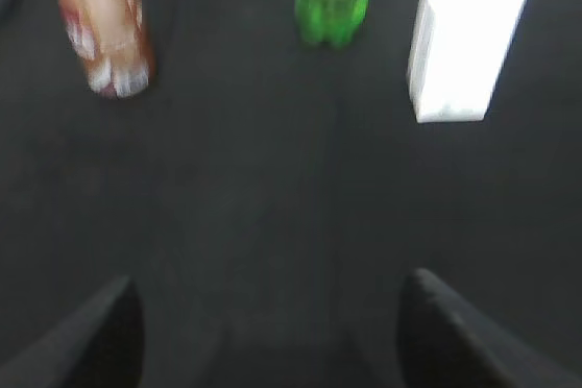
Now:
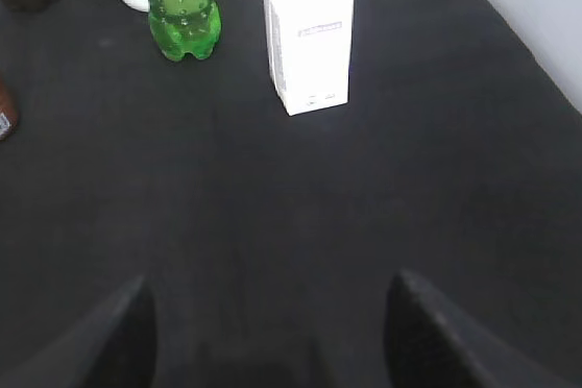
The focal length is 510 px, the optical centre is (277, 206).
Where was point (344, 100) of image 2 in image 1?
[480, 117]
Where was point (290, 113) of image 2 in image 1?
[419, 120]
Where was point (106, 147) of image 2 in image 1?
[231, 120]
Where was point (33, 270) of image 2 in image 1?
[146, 224]
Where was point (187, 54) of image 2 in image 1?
[323, 41]
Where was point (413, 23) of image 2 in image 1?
[576, 44]
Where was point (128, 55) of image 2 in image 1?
[268, 32]
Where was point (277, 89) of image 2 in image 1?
[411, 92]
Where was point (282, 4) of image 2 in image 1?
[440, 7]
